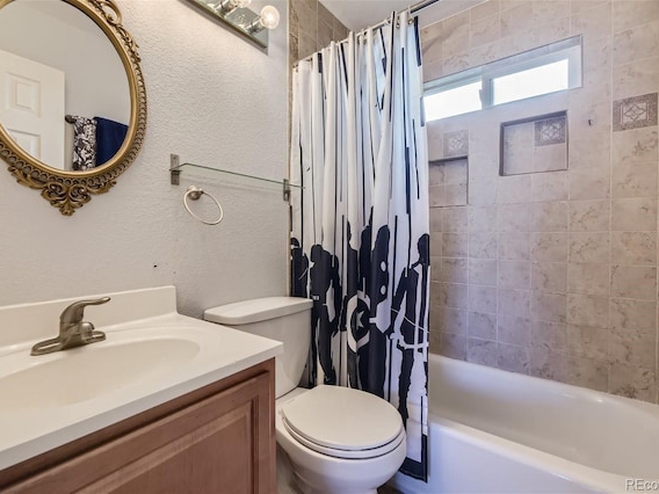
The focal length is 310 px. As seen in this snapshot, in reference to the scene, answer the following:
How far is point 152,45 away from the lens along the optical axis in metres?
1.10

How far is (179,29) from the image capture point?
1178mm

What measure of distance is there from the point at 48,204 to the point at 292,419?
1026 millimetres

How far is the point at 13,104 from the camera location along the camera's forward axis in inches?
32.5

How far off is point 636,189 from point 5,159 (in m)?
2.35

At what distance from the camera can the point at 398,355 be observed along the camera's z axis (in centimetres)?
131

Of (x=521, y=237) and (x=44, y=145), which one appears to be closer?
(x=44, y=145)

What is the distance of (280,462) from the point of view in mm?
1329

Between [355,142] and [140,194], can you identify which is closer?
[140,194]

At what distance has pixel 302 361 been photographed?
1.43 m

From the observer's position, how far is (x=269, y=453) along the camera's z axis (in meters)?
0.78

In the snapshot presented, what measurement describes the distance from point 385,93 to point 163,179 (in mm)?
929

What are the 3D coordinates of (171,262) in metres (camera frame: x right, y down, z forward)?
(-0.58, 0.06, 1.15)

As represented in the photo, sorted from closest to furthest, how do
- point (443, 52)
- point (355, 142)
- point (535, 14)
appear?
point (355, 142) < point (535, 14) < point (443, 52)

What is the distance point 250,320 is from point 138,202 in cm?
57

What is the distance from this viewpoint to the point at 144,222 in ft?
3.54

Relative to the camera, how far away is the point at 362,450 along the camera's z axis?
989 millimetres

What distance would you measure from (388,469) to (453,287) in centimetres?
121

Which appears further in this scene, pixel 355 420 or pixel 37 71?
pixel 355 420

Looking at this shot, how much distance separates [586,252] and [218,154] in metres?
1.81

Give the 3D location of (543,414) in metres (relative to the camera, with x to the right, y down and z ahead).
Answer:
(1.09, 0.85, 1.60)

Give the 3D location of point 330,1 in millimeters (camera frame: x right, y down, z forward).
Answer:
(2, -1407, 1802)

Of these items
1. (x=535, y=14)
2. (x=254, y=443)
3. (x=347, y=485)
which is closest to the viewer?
(x=254, y=443)
